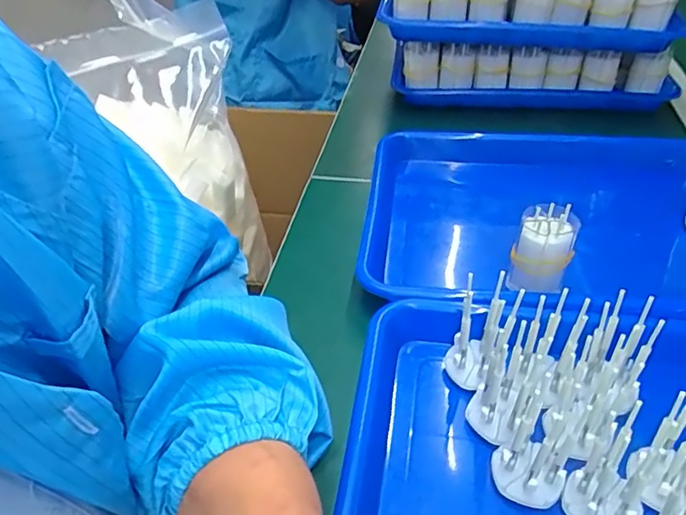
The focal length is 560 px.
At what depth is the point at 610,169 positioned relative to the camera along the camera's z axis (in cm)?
56.1

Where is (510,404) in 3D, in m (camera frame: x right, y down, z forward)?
(0.101, 0.089, 0.329)

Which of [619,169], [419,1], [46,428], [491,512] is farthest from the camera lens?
[419,1]

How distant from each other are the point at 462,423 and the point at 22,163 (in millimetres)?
265

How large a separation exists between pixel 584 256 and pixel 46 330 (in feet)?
1.807

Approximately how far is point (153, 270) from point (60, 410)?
0.392ft

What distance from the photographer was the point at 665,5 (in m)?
0.589

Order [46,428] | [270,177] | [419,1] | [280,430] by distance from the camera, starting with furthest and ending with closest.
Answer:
1. [270,177]
2. [419,1]
3. [280,430]
4. [46,428]

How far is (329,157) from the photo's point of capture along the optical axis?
0.786m

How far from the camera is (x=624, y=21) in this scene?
61.1cm

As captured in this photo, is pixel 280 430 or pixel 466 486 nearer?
pixel 280 430

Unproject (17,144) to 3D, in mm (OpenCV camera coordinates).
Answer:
(-116, -39, 207)

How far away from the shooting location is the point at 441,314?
1.242 ft

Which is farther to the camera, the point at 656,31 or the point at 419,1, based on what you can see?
the point at 419,1

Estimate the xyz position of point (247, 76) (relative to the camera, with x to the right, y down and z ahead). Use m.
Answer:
(-0.193, -0.366, 1.180)

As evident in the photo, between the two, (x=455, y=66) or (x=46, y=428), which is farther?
(x=455, y=66)

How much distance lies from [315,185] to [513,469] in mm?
371

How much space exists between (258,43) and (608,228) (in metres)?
0.842

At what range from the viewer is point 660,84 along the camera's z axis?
0.648 meters

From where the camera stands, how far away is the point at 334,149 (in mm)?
787

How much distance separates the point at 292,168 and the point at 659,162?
47.8 cm

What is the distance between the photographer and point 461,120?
69.7cm

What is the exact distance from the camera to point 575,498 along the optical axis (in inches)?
11.12
